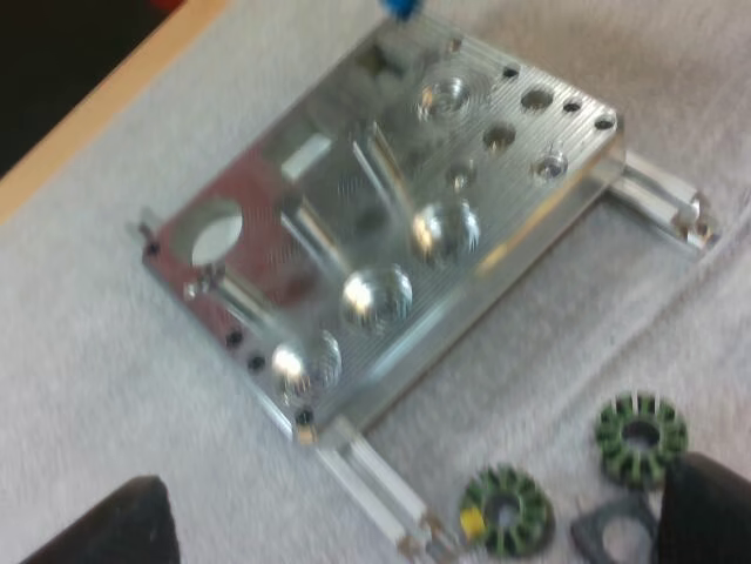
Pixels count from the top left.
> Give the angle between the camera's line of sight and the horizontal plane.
56°
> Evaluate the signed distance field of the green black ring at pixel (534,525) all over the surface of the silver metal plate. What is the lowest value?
66 mm
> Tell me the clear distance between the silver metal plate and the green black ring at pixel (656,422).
86 mm
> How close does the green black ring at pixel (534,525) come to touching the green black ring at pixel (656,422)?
29 mm
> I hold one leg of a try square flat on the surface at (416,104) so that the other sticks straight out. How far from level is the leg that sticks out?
89°
